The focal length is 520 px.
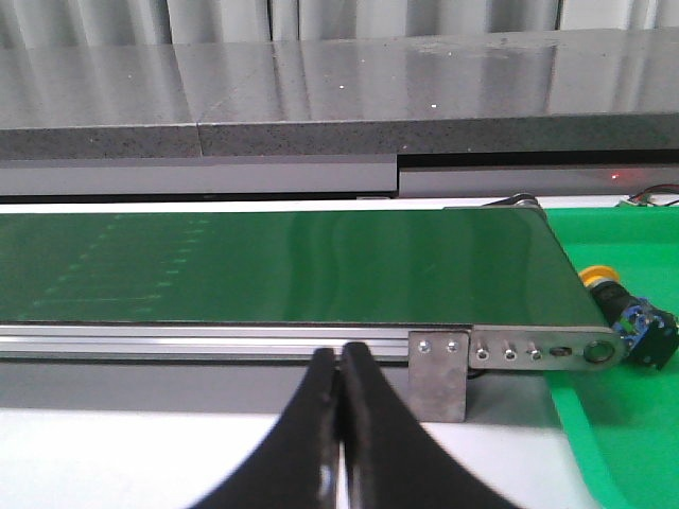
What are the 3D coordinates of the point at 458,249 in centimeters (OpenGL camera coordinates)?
(8.6, -0.5, -36.4)

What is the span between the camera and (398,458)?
0.071 meters

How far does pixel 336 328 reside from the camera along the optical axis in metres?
0.298

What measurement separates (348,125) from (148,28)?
83.6cm

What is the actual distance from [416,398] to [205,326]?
133 mm

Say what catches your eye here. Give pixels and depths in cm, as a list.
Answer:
- button (627, 311): 34.6 cm
- metal end bracket (509, 350): 28.7 cm
- belt (276, 264): 35.9 cm

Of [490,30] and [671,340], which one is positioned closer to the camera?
[671,340]

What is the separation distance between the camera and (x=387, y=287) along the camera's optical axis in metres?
0.328

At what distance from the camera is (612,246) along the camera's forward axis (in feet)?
1.600

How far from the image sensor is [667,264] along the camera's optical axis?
1.505 ft

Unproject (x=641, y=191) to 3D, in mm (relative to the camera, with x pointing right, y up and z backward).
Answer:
(343, 57, -593)

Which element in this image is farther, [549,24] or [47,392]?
[549,24]

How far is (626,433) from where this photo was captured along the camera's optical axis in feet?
0.998

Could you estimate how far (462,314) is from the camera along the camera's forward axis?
30.0 centimetres

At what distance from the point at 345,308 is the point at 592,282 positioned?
199mm

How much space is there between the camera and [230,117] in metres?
0.602

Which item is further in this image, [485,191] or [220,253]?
[485,191]

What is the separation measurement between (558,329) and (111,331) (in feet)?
0.833
